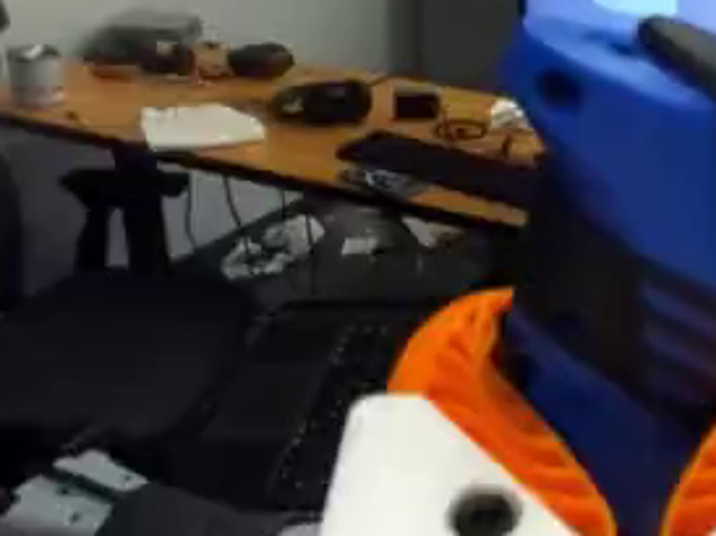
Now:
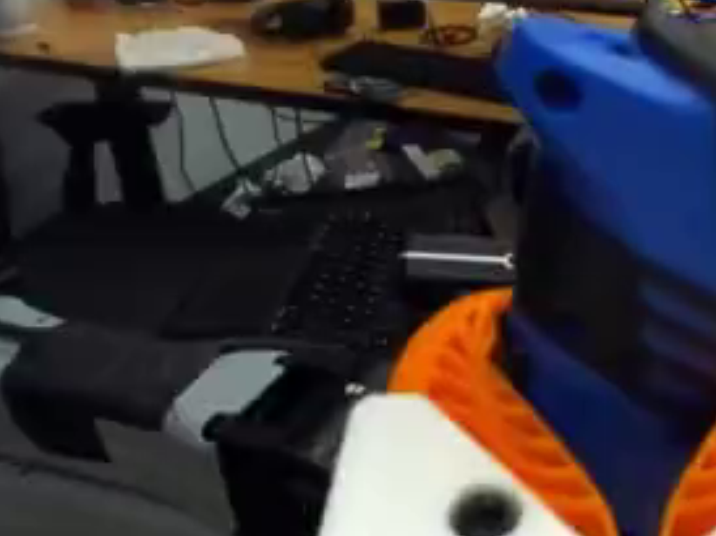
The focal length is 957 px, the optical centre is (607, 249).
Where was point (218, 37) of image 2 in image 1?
[239, 118]
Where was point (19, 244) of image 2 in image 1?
[31, 302]
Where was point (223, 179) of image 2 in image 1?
[225, 237]
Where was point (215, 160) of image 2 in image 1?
[219, 219]
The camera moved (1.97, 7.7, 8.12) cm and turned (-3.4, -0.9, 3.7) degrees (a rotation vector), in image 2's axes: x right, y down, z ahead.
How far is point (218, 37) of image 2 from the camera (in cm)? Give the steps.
Match in image 1: (239, 118)
Lens distortion: small
With the camera's turn undone = (239, 118) rotated by (3.4, 0.9, -3.7) degrees = (243, 84)
Shift in y = 84 − 37 = 47 px
Pixels from centre = 84 − 249 = -165 px
Depth = (focal length × move down − pixels from centre × move ahead) / shift = (957 × 7.7 − (-165) × 8.12) / 47 = (7368.9 − (-1339.8)) / 47 = 8708.7 / 47 = 185.3 cm
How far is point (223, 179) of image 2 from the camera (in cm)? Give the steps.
Match in image 1: (225, 237)
Lens distortion: small
With the camera's turn undone = (225, 237) rotated by (3.4, 0.9, -3.7) degrees = (240, 205)
Shift in y = 205 − 179 = 26 px
Pixels from centre = 205 − 249 = -44 px
Depth = (focal length × move down − pixels from centre × move ahead) / shift = (957 × 7.7 − (-44) × 8.12) / 26 = (7368.9 − (-357.28)) / 26 = 7726.18 / 26 = 297.2 cm
